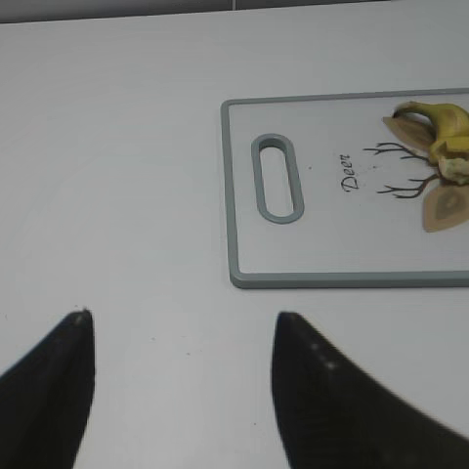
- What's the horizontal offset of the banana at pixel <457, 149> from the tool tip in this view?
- To line the gripper up with the banana at pixel <457, 149>, it needs to move 23.9 cm right.
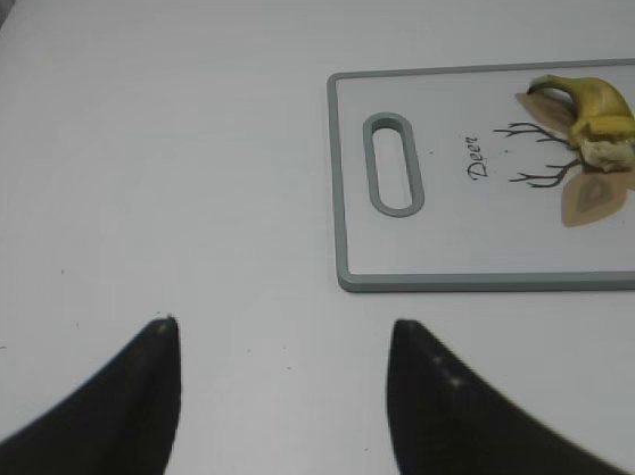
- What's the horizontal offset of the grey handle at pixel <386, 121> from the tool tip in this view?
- To line the gripper up with the grey handle at pixel <386, 121>, it needs to move 9.0 cm right.
